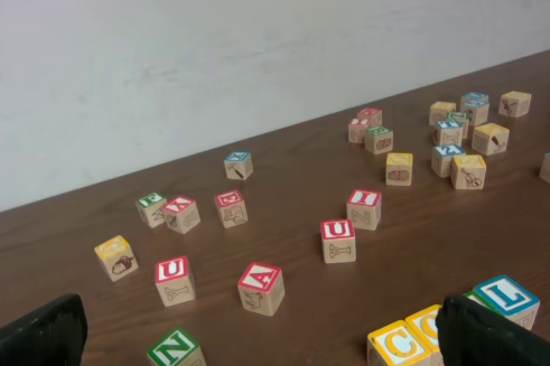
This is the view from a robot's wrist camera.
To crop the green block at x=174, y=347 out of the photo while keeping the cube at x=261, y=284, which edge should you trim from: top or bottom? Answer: bottom
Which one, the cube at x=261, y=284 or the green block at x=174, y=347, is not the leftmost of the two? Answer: the cube
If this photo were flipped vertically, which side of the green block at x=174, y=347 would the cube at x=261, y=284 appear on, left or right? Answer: right
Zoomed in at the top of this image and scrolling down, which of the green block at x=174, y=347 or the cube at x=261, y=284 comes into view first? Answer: the cube
